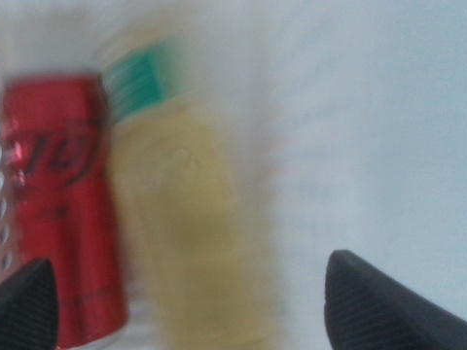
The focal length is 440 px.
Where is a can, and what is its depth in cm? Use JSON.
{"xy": [58, 194], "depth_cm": 22.5}
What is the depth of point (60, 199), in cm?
22.5
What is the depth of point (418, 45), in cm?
28.4
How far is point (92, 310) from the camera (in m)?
0.226
